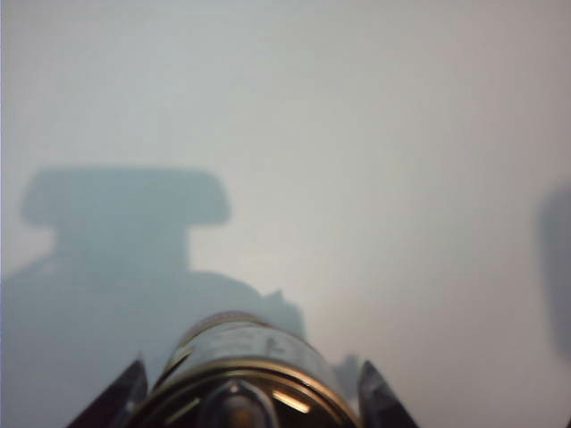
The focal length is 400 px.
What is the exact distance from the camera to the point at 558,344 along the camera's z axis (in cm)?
21.5

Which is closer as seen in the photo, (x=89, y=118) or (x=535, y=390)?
(x=89, y=118)

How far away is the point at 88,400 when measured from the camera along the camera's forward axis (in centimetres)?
17.0

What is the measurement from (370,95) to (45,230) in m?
0.17

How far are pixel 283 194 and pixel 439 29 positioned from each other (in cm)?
13.1

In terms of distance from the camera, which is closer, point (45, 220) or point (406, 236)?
point (45, 220)

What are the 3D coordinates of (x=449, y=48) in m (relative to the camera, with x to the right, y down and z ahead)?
(0.091, -0.092, 0.226)

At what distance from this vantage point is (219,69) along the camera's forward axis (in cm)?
19.9

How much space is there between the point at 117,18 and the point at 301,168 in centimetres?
11.1

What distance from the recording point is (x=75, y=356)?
17.1cm

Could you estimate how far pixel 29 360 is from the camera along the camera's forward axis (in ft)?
0.55

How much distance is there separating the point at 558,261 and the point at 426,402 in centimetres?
10.7

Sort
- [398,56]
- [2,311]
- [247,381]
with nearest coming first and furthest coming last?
[247,381] → [2,311] → [398,56]

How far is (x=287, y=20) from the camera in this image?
209 millimetres

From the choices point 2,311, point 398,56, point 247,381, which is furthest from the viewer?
point 398,56

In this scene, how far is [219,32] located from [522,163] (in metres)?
0.18

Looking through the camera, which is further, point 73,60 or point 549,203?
point 549,203

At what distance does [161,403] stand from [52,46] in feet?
0.57

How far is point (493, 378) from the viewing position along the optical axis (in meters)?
0.21

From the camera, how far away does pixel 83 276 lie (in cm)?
17.5

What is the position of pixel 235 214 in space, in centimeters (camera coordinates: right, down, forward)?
(-2.4, 0.0, 19.1)

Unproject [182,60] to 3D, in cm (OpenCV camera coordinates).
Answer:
(-4.9, -7.4, 19.6)

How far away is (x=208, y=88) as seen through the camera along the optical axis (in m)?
0.20
